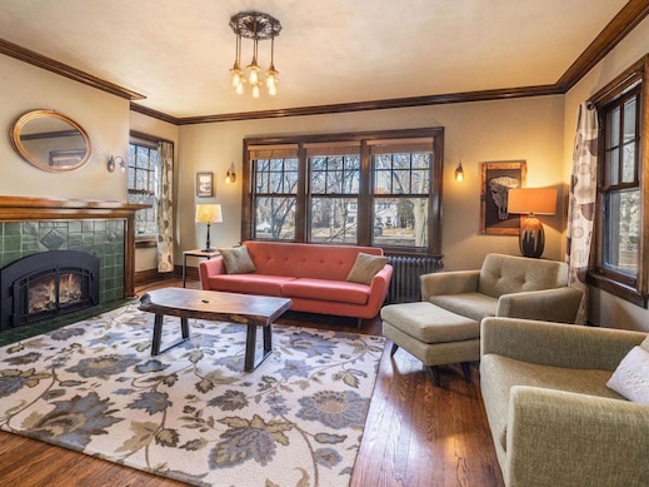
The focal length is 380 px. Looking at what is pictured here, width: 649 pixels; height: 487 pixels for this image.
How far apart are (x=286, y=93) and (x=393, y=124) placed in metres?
1.42

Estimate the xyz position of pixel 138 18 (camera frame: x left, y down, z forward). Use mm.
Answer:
(1455, -1757, 2913)

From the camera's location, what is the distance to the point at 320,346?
338cm

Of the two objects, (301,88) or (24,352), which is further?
(301,88)

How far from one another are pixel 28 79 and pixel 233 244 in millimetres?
3108

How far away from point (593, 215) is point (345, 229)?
9.28 feet

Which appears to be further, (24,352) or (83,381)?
(24,352)

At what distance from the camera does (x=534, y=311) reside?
281 cm

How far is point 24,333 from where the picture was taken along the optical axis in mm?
3415

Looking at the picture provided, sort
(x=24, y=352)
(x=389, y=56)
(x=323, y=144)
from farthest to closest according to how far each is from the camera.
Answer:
1. (x=323, y=144)
2. (x=389, y=56)
3. (x=24, y=352)

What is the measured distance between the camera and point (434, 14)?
2814 mm

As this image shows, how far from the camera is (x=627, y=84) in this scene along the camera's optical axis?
2.93 metres

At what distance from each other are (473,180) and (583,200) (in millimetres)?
1351

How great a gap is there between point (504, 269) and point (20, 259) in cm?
470

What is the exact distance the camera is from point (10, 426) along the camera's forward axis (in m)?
2.00

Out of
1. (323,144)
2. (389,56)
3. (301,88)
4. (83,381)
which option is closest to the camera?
(83,381)

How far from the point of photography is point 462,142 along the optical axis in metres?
4.69

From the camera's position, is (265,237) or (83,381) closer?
(83,381)

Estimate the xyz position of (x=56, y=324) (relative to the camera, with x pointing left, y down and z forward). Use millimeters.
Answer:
(2657, 806, 3684)

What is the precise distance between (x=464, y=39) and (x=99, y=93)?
400 cm

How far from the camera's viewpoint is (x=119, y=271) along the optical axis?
477cm

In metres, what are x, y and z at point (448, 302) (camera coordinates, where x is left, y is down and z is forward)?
(-1.10, 0.52, 3.40)

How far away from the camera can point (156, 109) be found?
543 centimetres
